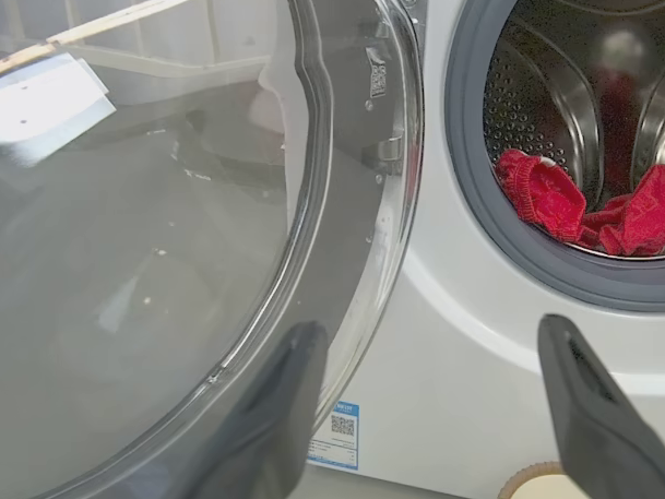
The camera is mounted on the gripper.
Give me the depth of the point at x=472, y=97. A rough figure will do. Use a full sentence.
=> The point at x=472, y=97 sits 37 centimeters from the camera.
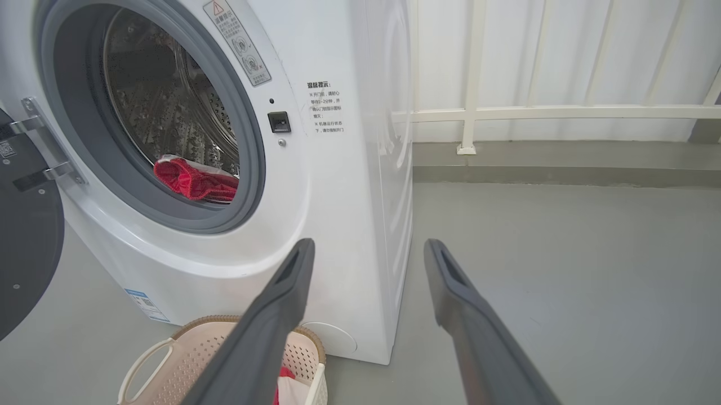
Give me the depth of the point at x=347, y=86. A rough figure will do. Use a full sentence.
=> The point at x=347, y=86 sits 23 centimeters from the camera.
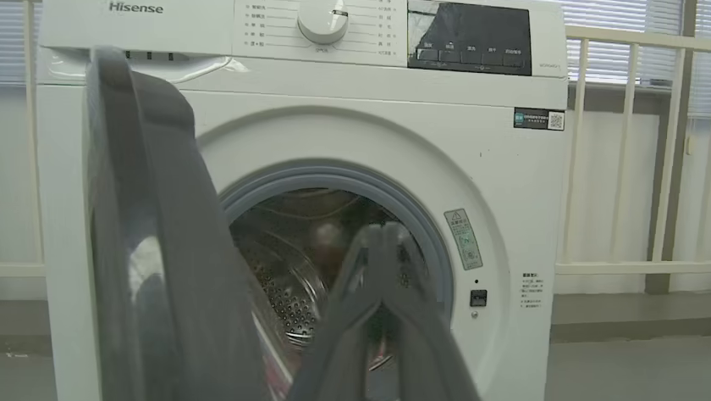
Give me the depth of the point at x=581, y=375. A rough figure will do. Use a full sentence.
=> The point at x=581, y=375 sits 107 centimeters from the camera.
